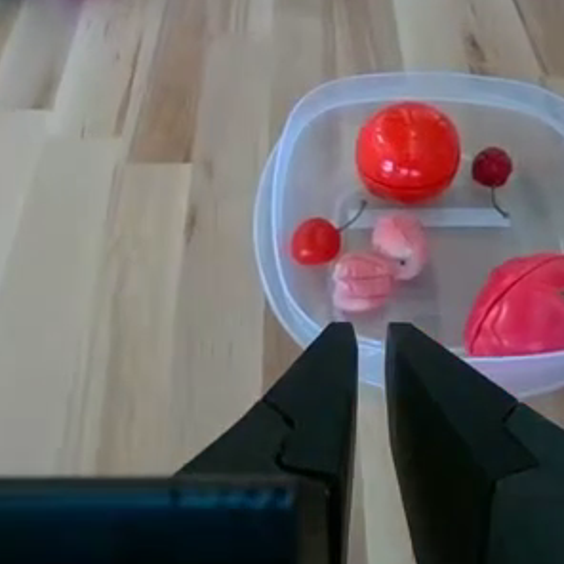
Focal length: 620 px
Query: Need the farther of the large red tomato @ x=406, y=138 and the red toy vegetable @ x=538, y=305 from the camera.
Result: The large red tomato.
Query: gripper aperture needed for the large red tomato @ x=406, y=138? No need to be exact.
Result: Around 5 centimeters.
